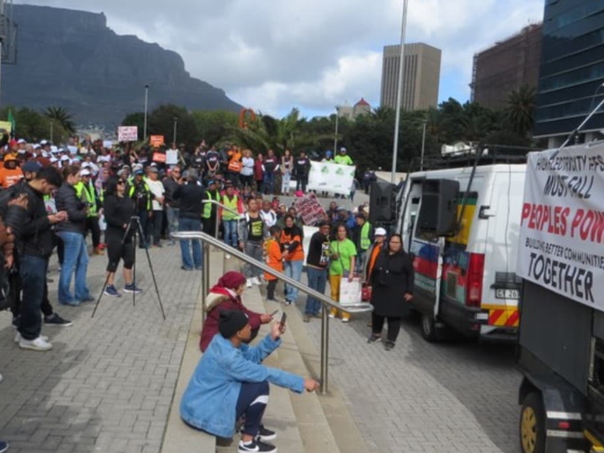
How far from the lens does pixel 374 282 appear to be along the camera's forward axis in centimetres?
1034

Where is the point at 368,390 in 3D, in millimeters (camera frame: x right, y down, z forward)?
(798, 1978, 8127)

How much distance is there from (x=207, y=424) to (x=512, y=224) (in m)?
5.32

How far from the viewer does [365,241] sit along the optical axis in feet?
49.5

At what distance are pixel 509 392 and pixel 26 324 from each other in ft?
18.7

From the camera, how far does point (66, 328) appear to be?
7893 millimetres

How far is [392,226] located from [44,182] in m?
7.84

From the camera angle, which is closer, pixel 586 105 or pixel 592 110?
pixel 592 110

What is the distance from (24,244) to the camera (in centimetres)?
664

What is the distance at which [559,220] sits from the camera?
545 cm

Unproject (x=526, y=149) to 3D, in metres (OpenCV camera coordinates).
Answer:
(3.15, -1.08, 9.58)

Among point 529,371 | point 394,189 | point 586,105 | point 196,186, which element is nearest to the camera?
point 529,371

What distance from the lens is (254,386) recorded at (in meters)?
5.05

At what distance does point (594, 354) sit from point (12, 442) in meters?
4.22

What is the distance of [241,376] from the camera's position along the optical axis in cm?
487

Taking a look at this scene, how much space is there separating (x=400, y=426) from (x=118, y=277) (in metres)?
6.50

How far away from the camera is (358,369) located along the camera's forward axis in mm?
9024

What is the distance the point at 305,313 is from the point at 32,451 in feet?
26.7

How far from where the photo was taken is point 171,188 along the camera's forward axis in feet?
53.8

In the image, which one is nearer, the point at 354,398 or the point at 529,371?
the point at 529,371

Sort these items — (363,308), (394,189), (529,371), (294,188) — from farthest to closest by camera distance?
1. (294,188)
2. (394,189)
3. (363,308)
4. (529,371)

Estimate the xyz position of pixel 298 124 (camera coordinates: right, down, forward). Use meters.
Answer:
(-0.20, -5.22, 34.24)
